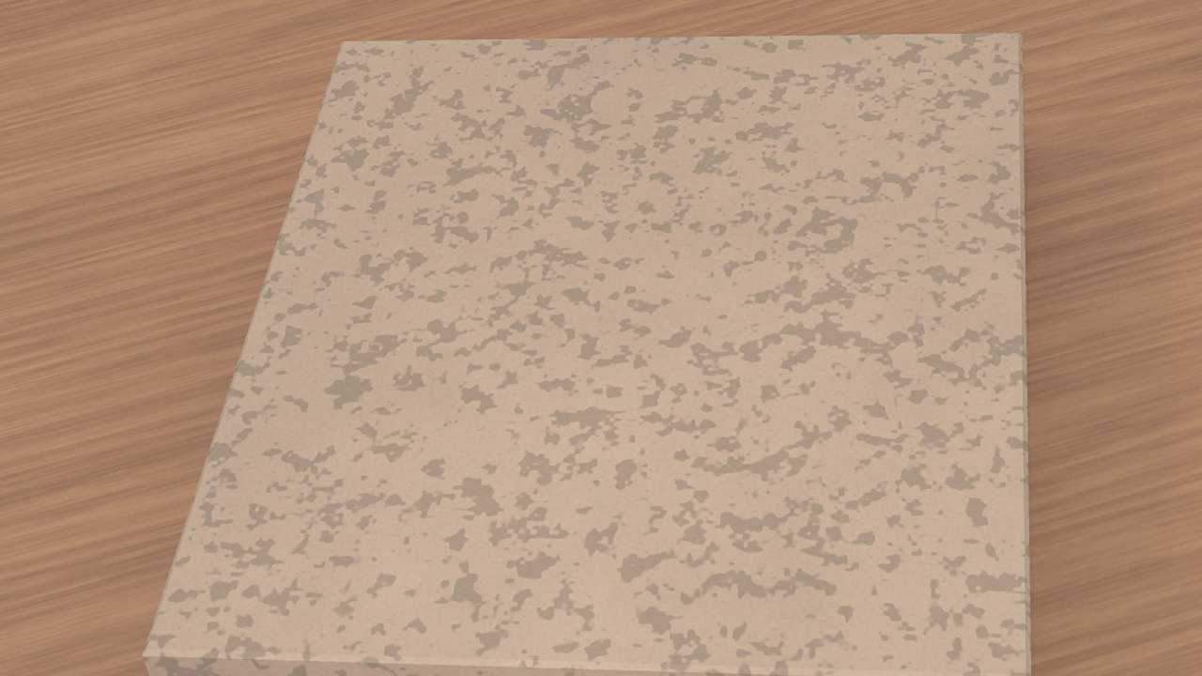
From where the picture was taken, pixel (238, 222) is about 50.8cm away.
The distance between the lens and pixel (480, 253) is 44.6cm.
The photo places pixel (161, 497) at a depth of 45.1cm.
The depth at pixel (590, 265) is 44.1cm.
